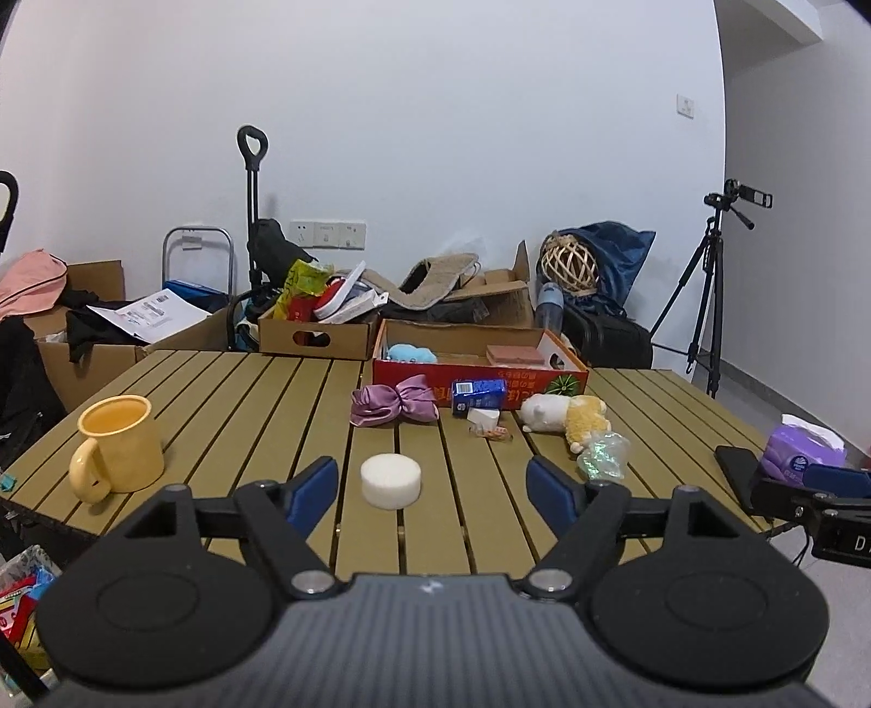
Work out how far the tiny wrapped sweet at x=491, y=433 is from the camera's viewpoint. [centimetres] The tiny wrapped sweet at x=491, y=433 lies at roughly 53.2 cm from the camera.
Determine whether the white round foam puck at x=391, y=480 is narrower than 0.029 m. no
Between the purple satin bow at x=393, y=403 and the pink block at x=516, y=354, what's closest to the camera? Between the purple satin bow at x=393, y=403 and the pink block at x=516, y=354, the one closer to the camera is the purple satin bow.
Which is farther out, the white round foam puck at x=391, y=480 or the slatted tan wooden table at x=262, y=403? For the white round foam puck at x=391, y=480 versus the slatted tan wooden table at x=262, y=403, the deeper object is the slatted tan wooden table.
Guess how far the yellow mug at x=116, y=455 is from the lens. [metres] The depth of the yellow mug at x=116, y=455 is 0.315 m.
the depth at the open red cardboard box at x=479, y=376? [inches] Relative to the camera, the open red cardboard box at x=479, y=376 sits at a depth of 23.0 in.
